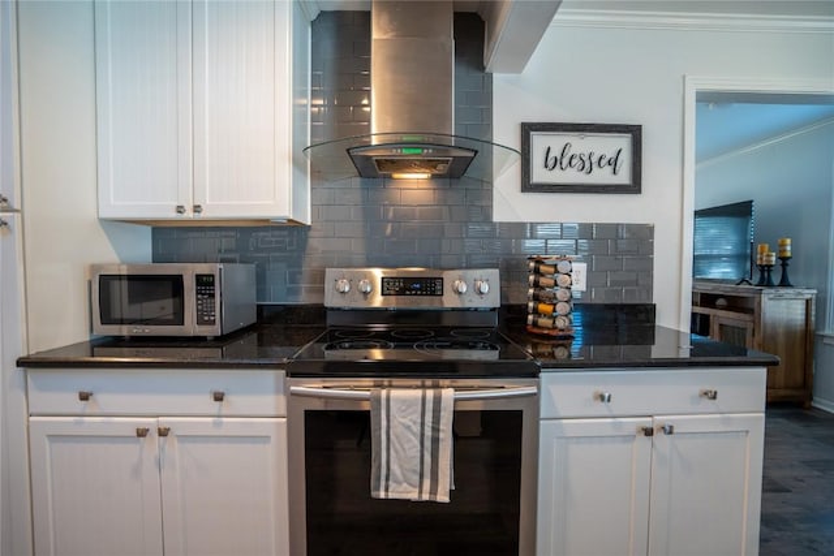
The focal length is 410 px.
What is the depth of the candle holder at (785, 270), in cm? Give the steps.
Edge pixels: (784, 257), (786, 287)
Physical size: about 26.2 cm
Size in the image = sqrt((786 - 784)^2 + (287 - 257)^2) = 30 px
Distance from the camera = focal length * physical size / size in the image = 410 * 26.2 / 30 = 358.1 cm
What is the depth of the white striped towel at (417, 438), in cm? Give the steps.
Edge pixels: (414, 389), (414, 501)
Physical size: about 33.7 cm
Size in the image = 501 - 389 = 112 px
Distance from the camera = focal length * physical size / size in the image = 410 * 33.7 / 112 = 123.4 cm
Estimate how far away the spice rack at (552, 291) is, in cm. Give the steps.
Edge pixels: (551, 256), (549, 336)
Physical size: about 32.8 cm
Size in the image = sqrt((551 - 549)^2 + (336 - 256)^2) = 80 px
Distance from the camera = focal length * physical size / size in the image = 410 * 32.8 / 80 = 168.1 cm
